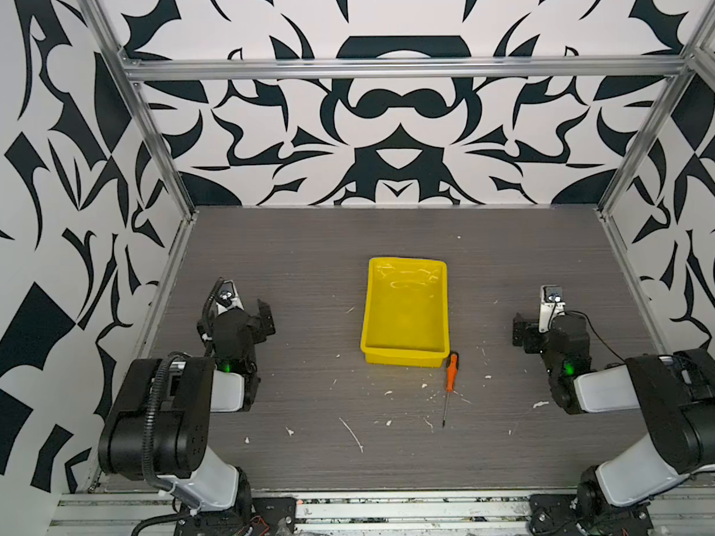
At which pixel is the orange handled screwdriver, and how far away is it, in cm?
(453, 358), 92.7 cm
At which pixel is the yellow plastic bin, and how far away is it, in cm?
(405, 320), 101.8 cm
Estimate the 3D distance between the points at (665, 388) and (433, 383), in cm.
48.0
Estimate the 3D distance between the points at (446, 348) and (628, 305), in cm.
49.5
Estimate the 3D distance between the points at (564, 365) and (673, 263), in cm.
47.2
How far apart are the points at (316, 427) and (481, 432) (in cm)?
31.9
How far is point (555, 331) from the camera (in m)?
0.761
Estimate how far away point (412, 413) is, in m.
0.878
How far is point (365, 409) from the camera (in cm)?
88.5
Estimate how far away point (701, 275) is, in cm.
91.8
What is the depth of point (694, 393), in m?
0.533
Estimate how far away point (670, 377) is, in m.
0.507
